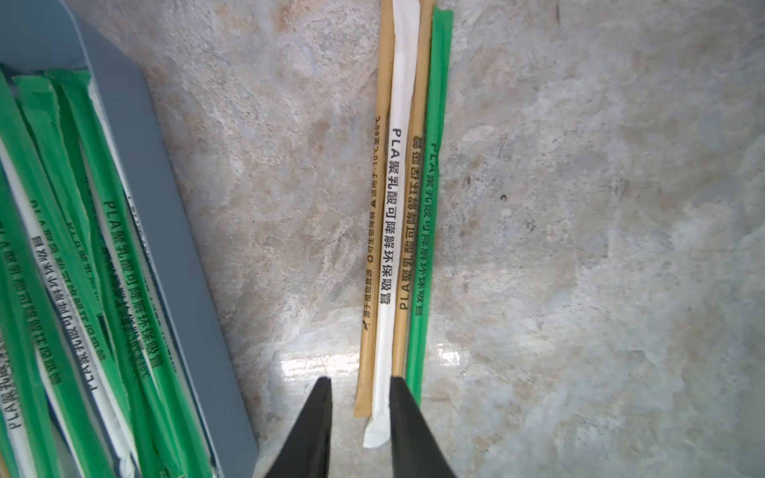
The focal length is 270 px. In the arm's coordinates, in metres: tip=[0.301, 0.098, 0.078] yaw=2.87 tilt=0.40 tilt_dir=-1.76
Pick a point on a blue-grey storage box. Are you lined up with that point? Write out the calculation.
Blue-grey storage box: pixel (54, 25)
Spot straight below the gripper: (376, 325)
Offset right in the picture ≈ -0.149 m
Offset up in the picture ≈ 0.138 m
Picture right, in the arm's axes = (cos(yaw), sin(yaw)) = (cos(2.87), sin(2.87)) = (-0.963, 0.268)
Picture up, in the arm's axes = (-sin(yaw), cos(yaw)) = (-0.268, -0.963)
Move = offset right × picture right + offset up × picture up = -0.149 × (-0.963, 0.268) + 0.138 × (-0.268, -0.963) = (0.107, -0.173) m
Target = tip + move = (0.301, 0.098) + (0.107, -0.173) = (0.408, -0.075) m
Distance to move = √(0.107² + (-0.173)²) = 0.203 m
Lined up (within 0.02 m)? 0.203 ≥ 0.02, so no
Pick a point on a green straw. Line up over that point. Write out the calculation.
Green straw: pixel (442, 15)
Spot straight below the gripper: (376, 325)
Offset right in the picture ≈ 0.033 m
Offset up in the picture ≈ 0.161 m
Picture right, in the arm's axes = (cos(yaw), sin(yaw)) = (cos(2.87), sin(2.87)) = (-0.963, 0.268)
Picture up, in the arm's axes = (-sin(yaw), cos(yaw)) = (-0.268, -0.963)
Move = offset right × picture right + offset up × picture up = 0.033 × (-0.963, 0.268) + 0.161 × (-0.268, -0.963) = (-0.075, -0.146) m
Target = tip + move = (0.301, 0.098) + (-0.075, -0.146) = (0.226, -0.048) m
Distance to move = √((-0.075)² + (-0.146)²) = 0.164 m
Lined up to begin with (within 0.02 m)? 0.164 ≥ 0.02, so no
